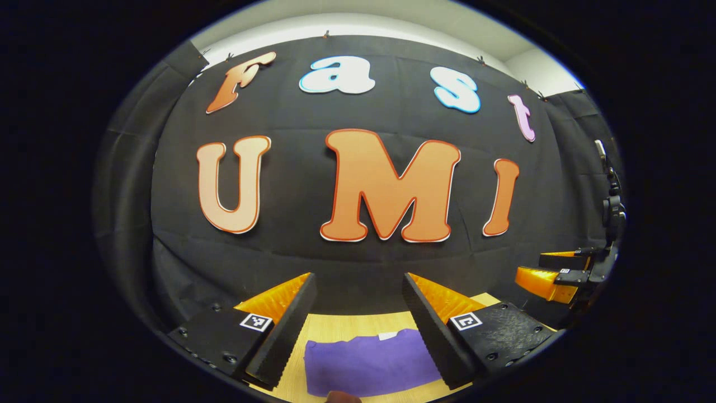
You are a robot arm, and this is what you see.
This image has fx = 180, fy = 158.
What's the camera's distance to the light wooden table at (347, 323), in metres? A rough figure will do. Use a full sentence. The camera is separated from the light wooden table at (347, 323) by 0.51m.
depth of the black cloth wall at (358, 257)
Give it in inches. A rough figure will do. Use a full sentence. The depth of the black cloth wall at (358, 257) is 19in.
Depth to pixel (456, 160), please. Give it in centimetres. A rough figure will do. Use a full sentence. The estimated depth of pixel (456, 160) from the camera is 44cm.
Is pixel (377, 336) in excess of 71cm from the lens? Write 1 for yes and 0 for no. 0
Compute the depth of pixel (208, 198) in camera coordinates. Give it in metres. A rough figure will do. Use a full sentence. The estimated depth of pixel (208, 198) from the camera is 0.42m.
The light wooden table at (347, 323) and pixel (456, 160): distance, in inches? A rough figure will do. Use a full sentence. The Euclidean distance from the light wooden table at (347, 323) to pixel (456, 160) measures 28in.
